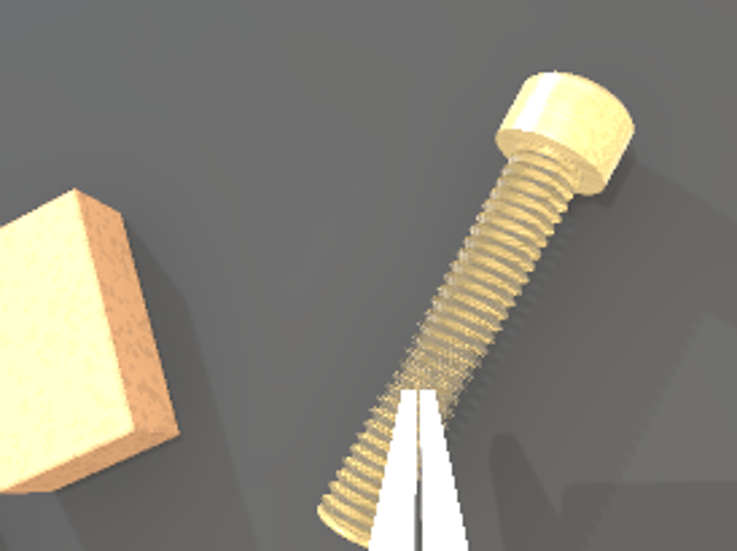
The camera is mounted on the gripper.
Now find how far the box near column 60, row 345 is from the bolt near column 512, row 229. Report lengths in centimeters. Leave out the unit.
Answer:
13.2
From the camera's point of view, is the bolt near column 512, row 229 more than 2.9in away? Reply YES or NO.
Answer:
YES
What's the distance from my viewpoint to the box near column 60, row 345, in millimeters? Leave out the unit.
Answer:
201
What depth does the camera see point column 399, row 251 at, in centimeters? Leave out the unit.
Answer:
20.2
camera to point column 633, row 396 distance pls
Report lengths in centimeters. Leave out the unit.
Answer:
17.1
